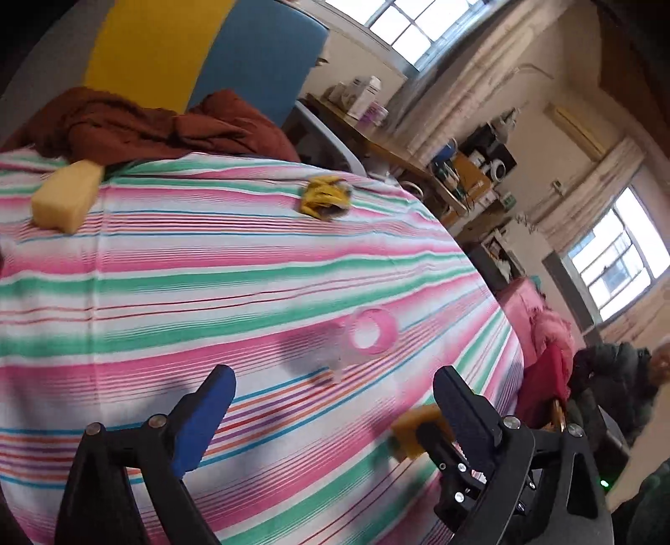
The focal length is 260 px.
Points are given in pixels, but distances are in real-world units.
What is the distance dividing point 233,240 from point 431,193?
1.761 meters

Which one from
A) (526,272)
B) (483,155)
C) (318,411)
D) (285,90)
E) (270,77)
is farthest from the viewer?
(526,272)

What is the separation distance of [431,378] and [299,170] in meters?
0.336

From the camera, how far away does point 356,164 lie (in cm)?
63.3

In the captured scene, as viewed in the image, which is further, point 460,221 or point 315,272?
point 460,221

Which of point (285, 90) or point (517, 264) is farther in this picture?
point (517, 264)

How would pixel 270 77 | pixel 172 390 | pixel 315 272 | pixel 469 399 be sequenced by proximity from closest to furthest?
pixel 469 399, pixel 172 390, pixel 315 272, pixel 270 77

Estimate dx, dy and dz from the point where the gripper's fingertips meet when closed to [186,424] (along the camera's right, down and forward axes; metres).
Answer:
(-0.048, 0.008, -0.064)

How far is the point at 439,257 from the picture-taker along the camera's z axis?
505 millimetres

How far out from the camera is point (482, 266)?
2261 mm

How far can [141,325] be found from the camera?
13.5cm

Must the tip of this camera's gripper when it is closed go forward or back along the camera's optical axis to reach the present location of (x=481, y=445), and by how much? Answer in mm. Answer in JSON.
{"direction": "back", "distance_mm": 64}

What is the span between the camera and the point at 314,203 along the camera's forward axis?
1.040 ft

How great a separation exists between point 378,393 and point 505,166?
2720mm

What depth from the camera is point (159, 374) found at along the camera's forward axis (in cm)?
12.6

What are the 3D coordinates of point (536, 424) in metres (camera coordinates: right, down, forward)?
(0.251, 0.162, 0.212)

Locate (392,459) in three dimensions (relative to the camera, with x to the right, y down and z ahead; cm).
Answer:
(4.9, 13.5, 17.5)

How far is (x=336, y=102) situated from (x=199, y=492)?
54.43 inches

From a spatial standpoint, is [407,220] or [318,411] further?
[407,220]

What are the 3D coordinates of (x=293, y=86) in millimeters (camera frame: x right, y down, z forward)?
(-138, -722, 676)

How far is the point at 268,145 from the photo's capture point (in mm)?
462

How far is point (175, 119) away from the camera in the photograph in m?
0.233

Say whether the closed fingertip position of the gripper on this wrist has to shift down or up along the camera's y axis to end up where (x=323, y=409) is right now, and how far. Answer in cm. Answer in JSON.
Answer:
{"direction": "down", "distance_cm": 5.0}

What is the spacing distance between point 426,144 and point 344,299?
4.896ft

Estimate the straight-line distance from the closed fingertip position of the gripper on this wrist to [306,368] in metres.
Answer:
0.068

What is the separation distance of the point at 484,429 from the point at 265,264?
8.49 inches

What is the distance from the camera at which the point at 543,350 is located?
0.757 metres
